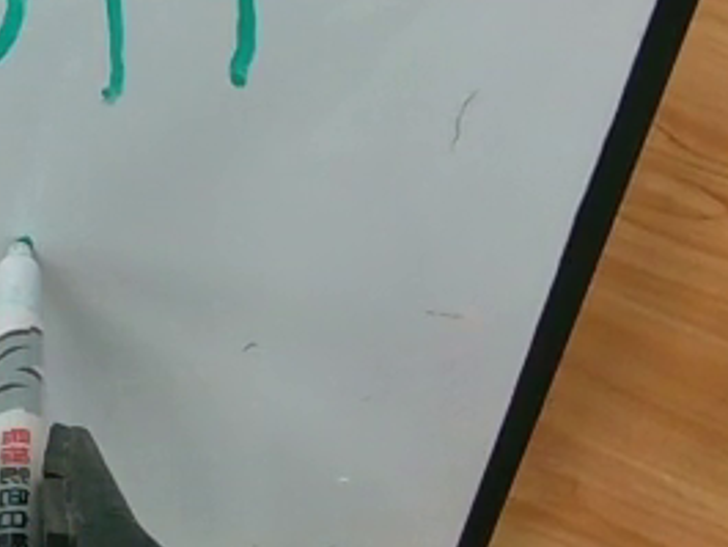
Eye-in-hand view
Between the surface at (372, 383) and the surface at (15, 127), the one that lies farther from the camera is the surface at (372, 383).
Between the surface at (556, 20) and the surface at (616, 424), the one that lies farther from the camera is the surface at (616, 424).
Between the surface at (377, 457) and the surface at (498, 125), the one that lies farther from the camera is the surface at (377, 457).
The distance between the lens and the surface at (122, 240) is 20.4cm.
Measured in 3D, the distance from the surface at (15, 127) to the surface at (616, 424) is 19.6cm.
